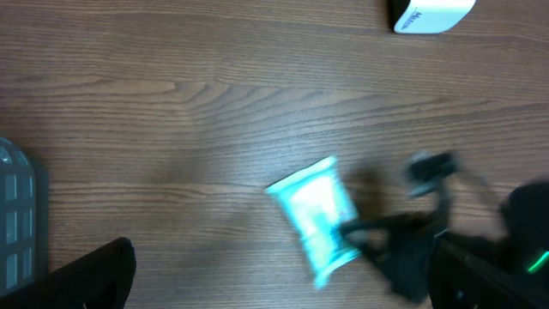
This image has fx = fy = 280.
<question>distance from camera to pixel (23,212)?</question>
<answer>252 mm</answer>
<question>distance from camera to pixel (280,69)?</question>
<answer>358 mm</answer>
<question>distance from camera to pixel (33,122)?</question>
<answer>309 mm</answer>
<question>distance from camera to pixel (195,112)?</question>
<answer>337 mm</answer>
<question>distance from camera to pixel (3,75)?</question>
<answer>309 mm</answer>
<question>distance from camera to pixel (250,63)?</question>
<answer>353 mm</answer>
